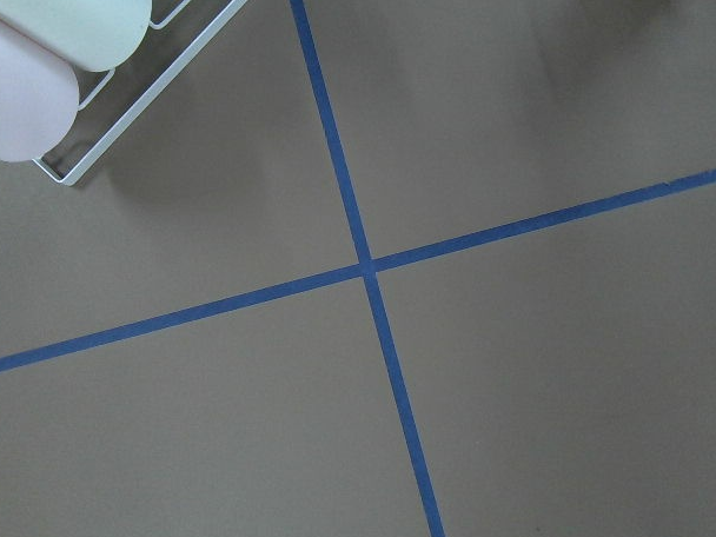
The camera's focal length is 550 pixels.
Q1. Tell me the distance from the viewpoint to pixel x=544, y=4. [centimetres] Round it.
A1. That's 42 cm.

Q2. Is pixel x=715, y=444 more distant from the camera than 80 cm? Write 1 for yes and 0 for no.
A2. 0

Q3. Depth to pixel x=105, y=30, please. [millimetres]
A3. Roughly 316 mm from the viewpoint.

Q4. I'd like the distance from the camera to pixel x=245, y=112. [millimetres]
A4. About 420 mm.

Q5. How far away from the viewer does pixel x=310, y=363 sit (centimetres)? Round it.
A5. Looks like 41 cm.

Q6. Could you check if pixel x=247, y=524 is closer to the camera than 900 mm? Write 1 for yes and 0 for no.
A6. 1

